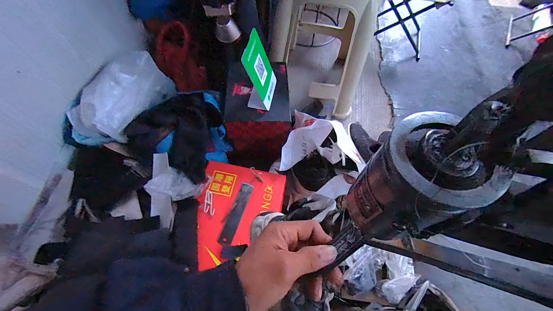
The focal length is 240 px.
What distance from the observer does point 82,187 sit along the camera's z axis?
59.6 centimetres

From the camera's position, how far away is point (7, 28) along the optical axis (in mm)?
445

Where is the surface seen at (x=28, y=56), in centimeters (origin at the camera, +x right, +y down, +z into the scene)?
(-53.8, -21.4, 51.4)

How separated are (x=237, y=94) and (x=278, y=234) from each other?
0.45 metres

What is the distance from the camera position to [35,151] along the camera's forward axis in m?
0.62

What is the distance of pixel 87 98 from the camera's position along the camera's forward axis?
603mm

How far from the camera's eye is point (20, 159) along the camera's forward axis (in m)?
0.59

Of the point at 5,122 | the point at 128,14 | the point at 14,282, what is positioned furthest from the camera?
the point at 128,14

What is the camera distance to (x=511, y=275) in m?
0.26

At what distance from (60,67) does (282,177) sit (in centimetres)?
63.3

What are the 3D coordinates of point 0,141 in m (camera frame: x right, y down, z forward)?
(-0.614, -0.031, 0.527)

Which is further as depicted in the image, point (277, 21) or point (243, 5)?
point (277, 21)

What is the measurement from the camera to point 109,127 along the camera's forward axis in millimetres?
577

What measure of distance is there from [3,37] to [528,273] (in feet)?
2.87

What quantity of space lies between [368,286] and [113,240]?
604 millimetres

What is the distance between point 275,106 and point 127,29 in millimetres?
560

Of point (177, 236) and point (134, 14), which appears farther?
point (134, 14)

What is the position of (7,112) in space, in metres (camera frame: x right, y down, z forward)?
(-0.628, -0.099, 0.551)

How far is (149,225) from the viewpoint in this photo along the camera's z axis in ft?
1.84

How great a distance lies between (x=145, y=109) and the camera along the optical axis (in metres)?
0.67

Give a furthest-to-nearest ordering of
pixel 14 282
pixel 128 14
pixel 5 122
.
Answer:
pixel 128 14, pixel 5 122, pixel 14 282

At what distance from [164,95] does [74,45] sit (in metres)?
0.24

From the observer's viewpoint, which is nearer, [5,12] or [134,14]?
[5,12]
